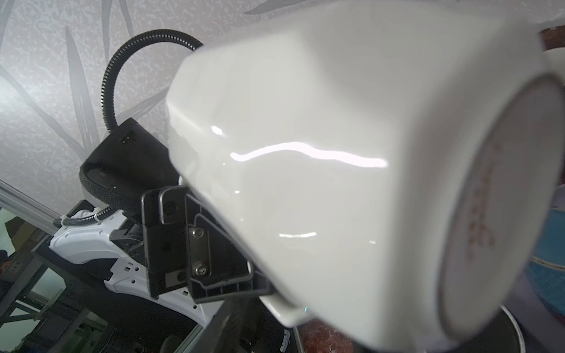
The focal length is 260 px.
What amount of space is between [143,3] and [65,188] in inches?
18.59

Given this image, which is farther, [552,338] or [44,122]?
[44,122]

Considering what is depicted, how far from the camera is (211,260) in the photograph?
166mm

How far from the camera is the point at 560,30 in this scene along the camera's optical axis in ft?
1.419

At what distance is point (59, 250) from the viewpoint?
380mm

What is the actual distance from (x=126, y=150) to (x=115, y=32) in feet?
1.816

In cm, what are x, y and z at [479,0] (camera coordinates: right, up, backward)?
(44.3, 37.0, -55.5)

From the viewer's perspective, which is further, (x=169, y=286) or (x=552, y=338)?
(x=552, y=338)

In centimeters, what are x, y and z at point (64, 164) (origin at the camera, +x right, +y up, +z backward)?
(-54.2, 3.2, -68.1)

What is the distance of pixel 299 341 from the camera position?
0.503 metres

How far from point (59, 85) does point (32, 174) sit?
22.1 centimetres

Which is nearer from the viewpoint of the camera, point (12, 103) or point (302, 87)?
point (302, 87)

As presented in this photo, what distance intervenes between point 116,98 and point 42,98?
155 millimetres

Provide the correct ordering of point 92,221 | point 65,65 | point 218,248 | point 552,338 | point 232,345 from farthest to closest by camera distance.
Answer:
point 65,65 > point 92,221 > point 552,338 > point 218,248 > point 232,345

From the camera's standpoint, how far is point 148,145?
0.231 meters

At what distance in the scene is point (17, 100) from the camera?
0.620 meters

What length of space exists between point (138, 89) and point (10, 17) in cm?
27.1

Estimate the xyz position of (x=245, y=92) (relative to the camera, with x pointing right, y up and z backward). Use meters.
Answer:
(-0.009, 0.018, -0.060)

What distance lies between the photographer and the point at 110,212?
13.63 inches

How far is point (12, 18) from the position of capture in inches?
22.46

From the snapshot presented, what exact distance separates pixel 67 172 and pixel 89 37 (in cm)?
31.5

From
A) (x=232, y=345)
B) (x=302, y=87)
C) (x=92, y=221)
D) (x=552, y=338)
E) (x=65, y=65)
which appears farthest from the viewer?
(x=65, y=65)

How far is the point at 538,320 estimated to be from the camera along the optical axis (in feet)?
0.871
